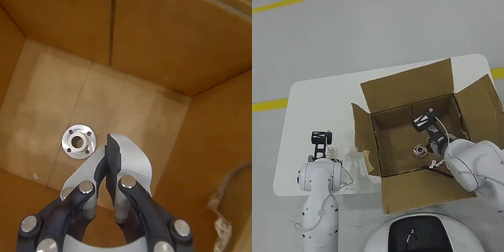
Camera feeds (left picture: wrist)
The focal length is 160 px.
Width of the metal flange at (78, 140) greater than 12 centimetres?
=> No.
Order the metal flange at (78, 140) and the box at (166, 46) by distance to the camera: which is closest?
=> The box.
